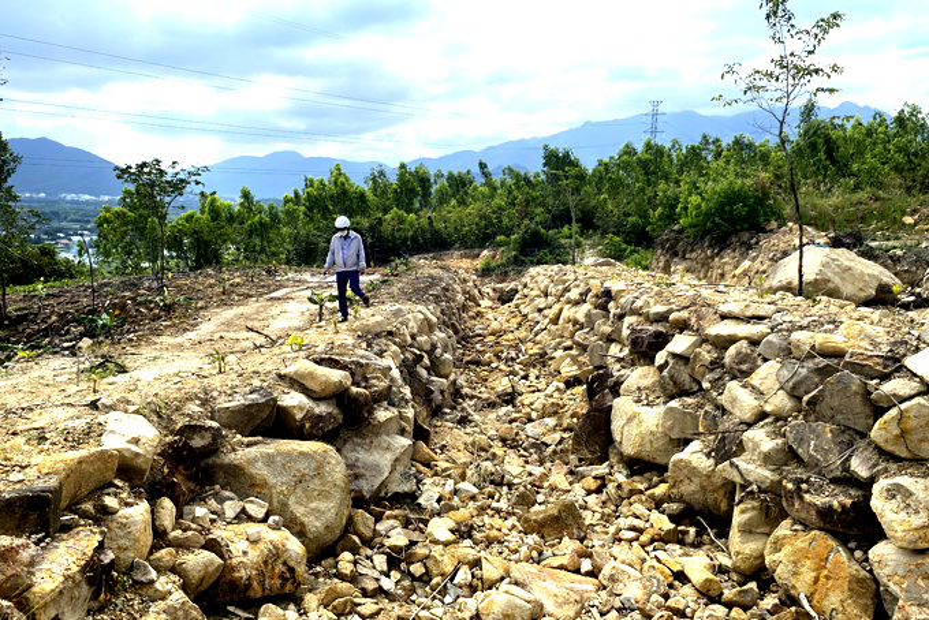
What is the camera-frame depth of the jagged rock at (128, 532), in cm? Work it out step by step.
Opposite edges: (125, 507), (125, 570)
Actual span across the line of sight ~ 33.6 cm
Span in the image = 570 - 507 = 63 px
Focal length ~ 560 px
Distance from the camera = focal length * actual span / span in the image = 560 * 33.6 / 63 = 298.7 cm
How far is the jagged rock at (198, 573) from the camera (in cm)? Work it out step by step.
Opposite edges: (183, 589), (222, 560)
Actual span across the line of sight ~ 26.8 cm
Span in the image = sqrt((222 - 183)**2 + (589 - 560)**2) = 49 px
Distance from the camera = focal length * actual span / span in the image = 560 * 26.8 / 49 = 306.3 cm
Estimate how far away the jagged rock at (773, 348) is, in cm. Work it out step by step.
Opposite edges: (757, 348), (790, 348)
Actual span across the line of sight ~ 30.2 cm
Span in the image = 790 - 757 = 33 px
Distance from the camera = focal length * actual span / span in the image = 560 * 30.2 / 33 = 512.5 cm
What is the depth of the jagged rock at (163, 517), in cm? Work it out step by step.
Opposite edges: (164, 496), (164, 534)
Actual span across the line of sight ~ 22.7 cm
Span in the image = 534 - 496 = 38 px
Distance from the camera = focal length * actual span / span in the image = 560 * 22.7 / 38 = 334.5 cm
